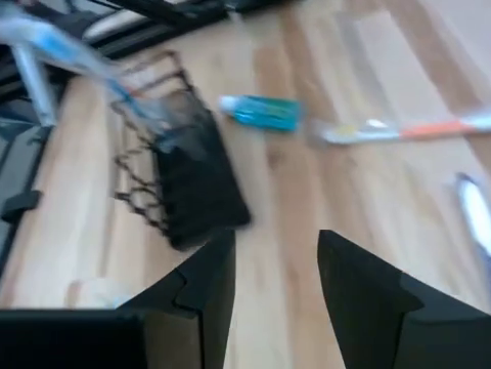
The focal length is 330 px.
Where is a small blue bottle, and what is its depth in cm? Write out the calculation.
Position in the image: (260, 112)
Opposite edges: (258, 126), (261, 97)
Span in the image = √((261 − 258)² + (126 − 97)²) = 29 px
True span ≈ 3.2 cm
Depth = focal length × true span ÷ span in the image = 330 × 3.2 ÷ 29 = 36.4 cm
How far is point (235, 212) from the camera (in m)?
0.29
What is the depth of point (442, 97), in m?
0.31
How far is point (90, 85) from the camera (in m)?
0.54
